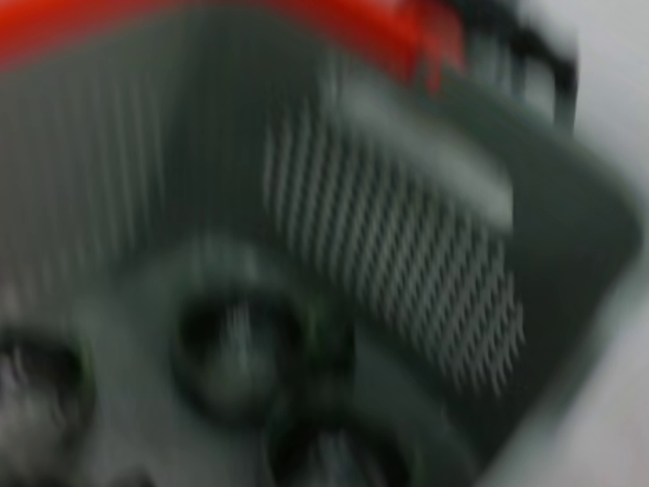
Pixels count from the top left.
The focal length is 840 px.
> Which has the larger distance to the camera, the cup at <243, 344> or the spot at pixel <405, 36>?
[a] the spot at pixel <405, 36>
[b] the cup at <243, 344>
[b]
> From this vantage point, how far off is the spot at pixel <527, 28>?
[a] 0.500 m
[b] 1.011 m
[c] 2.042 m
[a]
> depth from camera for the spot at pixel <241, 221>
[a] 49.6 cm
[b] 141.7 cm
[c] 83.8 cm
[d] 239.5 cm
[a]
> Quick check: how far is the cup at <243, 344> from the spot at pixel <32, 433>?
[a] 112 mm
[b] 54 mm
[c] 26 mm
[a]
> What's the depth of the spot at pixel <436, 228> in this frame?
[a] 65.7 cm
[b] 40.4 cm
[b]
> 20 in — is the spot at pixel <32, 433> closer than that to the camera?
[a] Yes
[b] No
[a]
